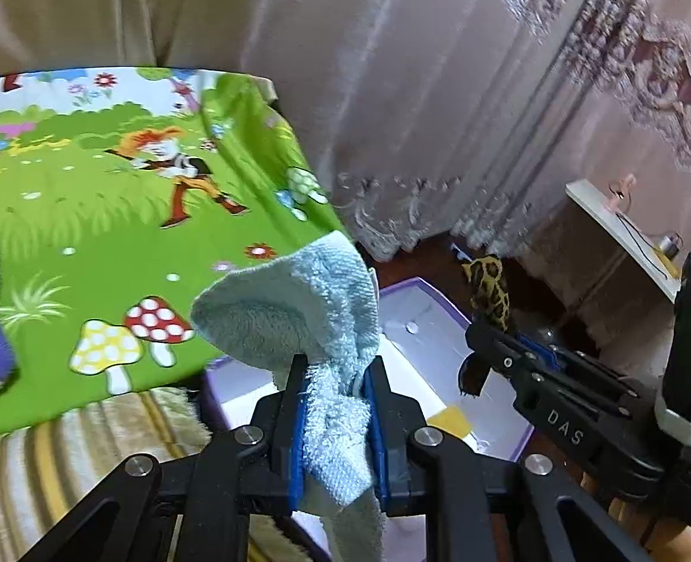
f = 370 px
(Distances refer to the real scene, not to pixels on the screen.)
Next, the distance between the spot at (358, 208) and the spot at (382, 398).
Approximately 99.1 cm.
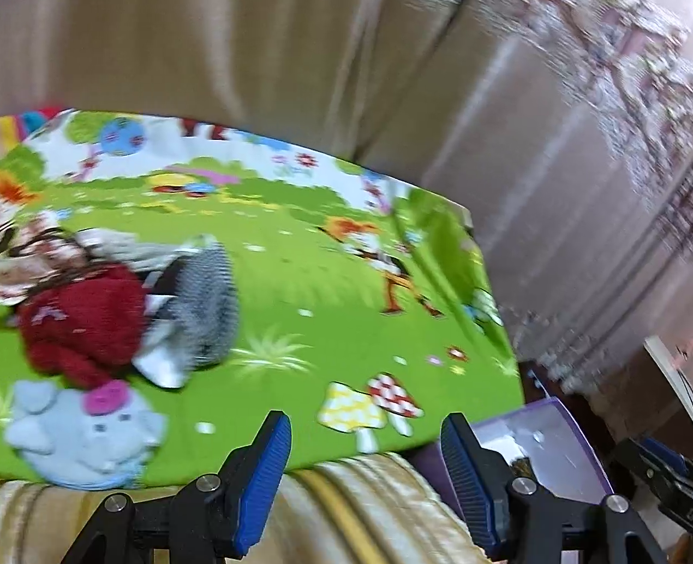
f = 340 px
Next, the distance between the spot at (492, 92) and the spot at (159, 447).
Approximately 79.8 cm.
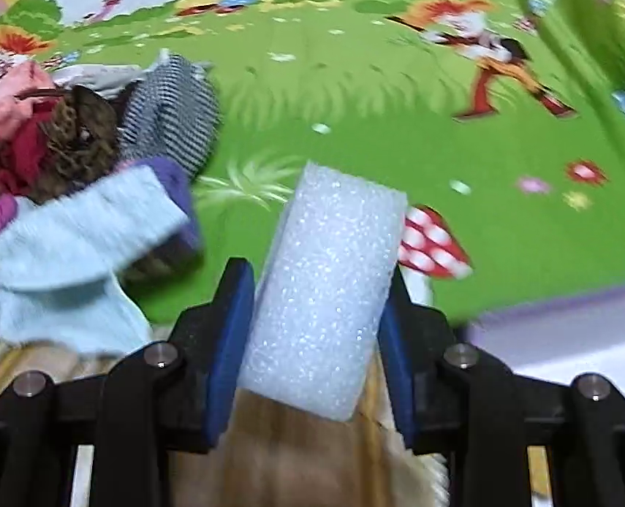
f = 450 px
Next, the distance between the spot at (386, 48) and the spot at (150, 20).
Approximately 32.6 cm.
